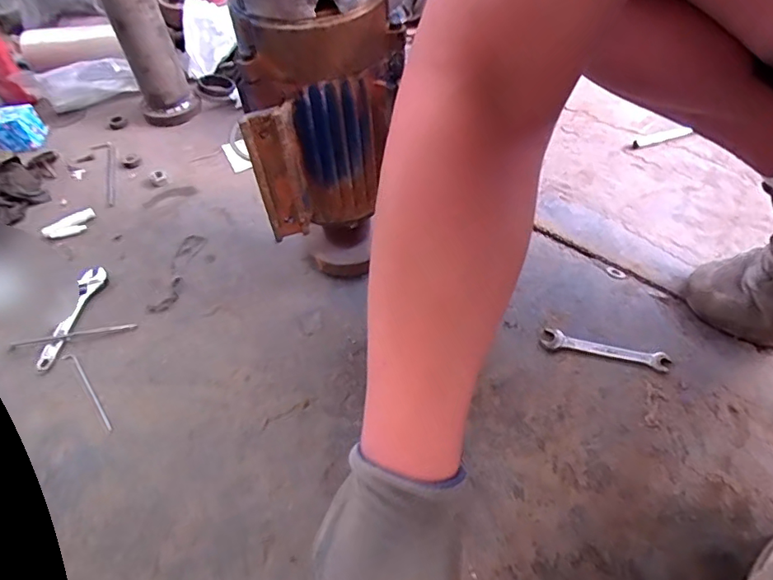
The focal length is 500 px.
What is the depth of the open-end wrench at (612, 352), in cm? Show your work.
Edges: (540, 338), (671, 363)
Real size across the view: about 14.9 cm
Size in the image = sqrt((671 - 540)^2 + (363 - 338)^2) = 133 px
Distance from the camera = focal length * real size / size in the image = 500 * 14.9 / 133 = 56.0 cm
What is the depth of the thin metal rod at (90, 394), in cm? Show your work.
Edges: (66, 354), (112, 430)
Real size across the view: about 9.8 cm
Size in the image = sqrt((112 - 66)^2 + (430 - 354)^2) = 89 px
Distance from the camera = focal length * real size / size in the image = 500 * 9.8 / 89 = 55.1 cm
